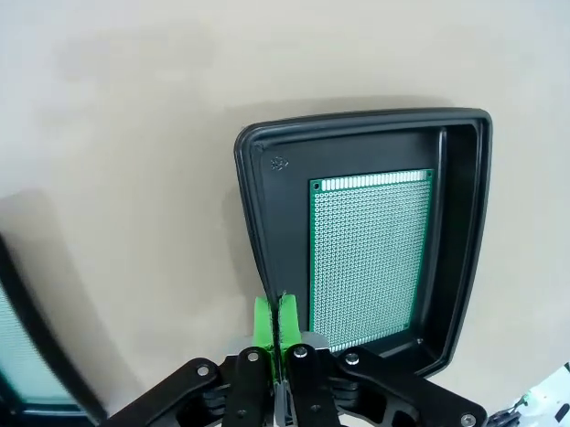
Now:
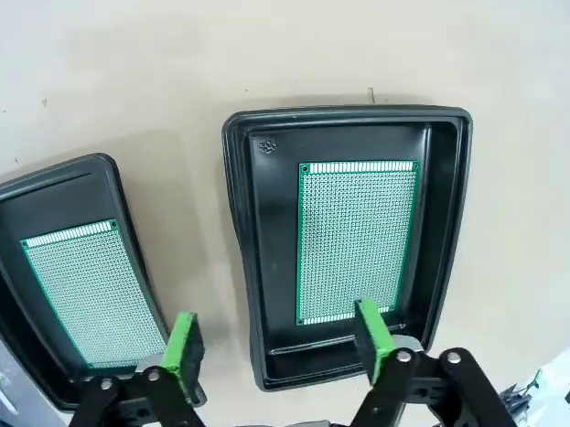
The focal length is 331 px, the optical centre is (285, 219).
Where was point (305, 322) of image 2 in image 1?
hidden
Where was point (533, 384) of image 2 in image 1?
[522, 402]
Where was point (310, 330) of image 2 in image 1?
hidden
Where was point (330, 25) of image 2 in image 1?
[191, 52]
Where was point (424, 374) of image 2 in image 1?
on the gripper
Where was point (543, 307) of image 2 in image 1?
[516, 342]
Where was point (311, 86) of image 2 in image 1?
[172, 128]
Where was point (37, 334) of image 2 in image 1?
out of view
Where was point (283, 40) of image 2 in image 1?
[137, 79]
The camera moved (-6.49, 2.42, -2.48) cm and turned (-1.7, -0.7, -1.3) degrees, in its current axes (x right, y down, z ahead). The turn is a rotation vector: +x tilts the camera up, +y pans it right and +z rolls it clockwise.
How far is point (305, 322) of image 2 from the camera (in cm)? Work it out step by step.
Same point in image 1: hidden, so can't triangulate
Depth ≈ 23.3 cm
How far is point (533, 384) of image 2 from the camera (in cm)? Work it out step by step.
Same point in image 1: (522, 402)
Lens distortion: too large to triangulate
Depth ≈ 64.5 cm
